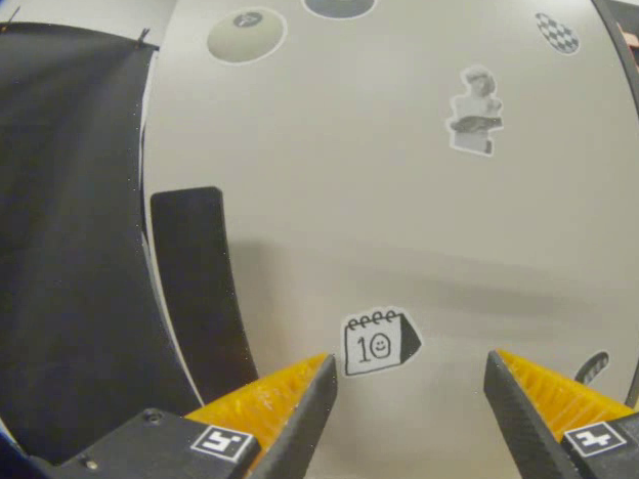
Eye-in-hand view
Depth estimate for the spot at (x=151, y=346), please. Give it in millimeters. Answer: 889 mm
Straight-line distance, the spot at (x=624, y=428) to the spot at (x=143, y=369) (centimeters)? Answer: 108.3 cm
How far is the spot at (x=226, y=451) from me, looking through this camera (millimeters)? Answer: 70 mm
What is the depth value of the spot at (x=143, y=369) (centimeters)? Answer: 84.2 cm
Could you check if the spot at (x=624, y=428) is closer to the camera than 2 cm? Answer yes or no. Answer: No
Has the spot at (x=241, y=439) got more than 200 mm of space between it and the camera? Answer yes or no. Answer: No
